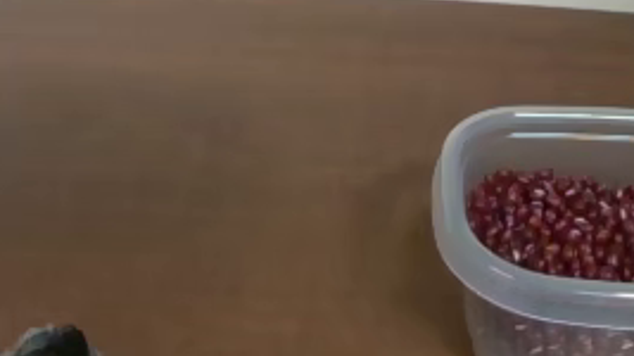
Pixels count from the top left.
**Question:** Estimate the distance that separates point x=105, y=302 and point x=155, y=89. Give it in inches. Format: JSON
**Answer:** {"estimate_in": 7.1}

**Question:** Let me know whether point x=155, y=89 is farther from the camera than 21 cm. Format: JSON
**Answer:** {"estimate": true}

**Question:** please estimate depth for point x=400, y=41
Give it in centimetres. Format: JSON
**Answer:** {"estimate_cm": 55.1}

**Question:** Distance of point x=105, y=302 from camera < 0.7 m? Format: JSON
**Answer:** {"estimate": true}

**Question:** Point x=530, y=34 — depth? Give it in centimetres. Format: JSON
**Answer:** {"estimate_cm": 56.0}

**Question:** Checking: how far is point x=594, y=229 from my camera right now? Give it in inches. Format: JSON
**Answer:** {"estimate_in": 12.1}

